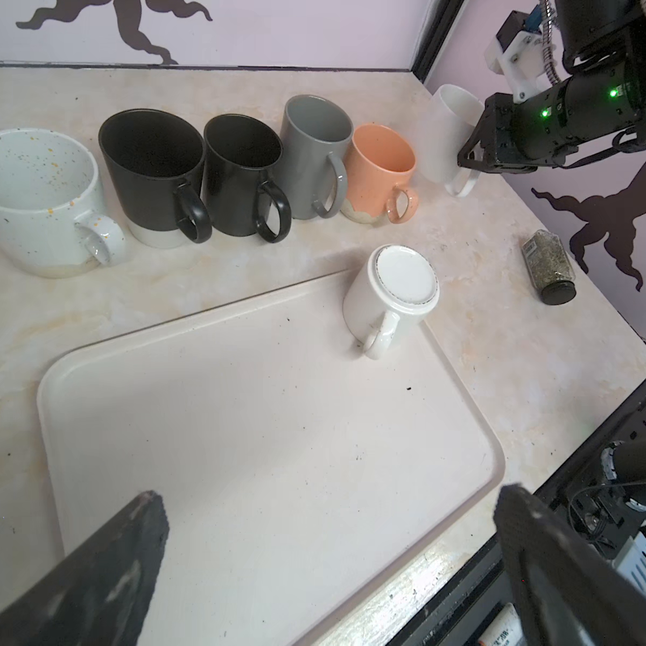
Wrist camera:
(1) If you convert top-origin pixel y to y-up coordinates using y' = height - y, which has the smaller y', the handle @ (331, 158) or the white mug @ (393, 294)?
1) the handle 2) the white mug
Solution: 2) the white mug
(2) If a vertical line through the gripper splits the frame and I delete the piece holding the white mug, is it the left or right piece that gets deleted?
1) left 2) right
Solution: 2) right
